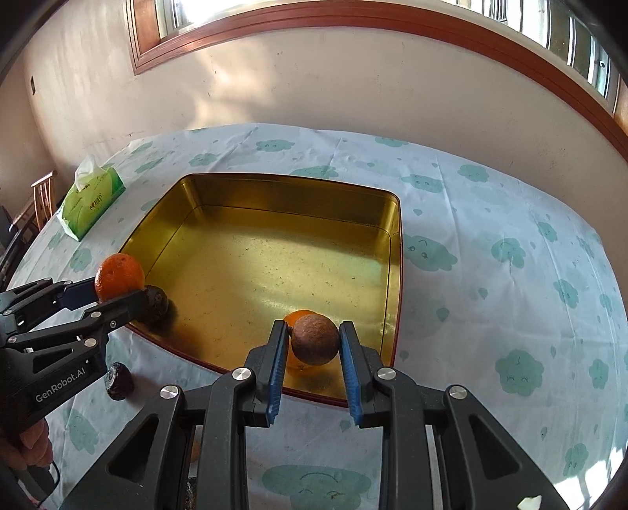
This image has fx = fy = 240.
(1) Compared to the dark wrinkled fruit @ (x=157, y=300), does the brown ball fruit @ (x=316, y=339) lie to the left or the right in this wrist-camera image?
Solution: Right
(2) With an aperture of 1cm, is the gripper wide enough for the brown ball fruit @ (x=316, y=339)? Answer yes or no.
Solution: No
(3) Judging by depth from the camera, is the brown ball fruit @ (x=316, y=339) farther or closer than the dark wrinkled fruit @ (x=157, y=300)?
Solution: Closer
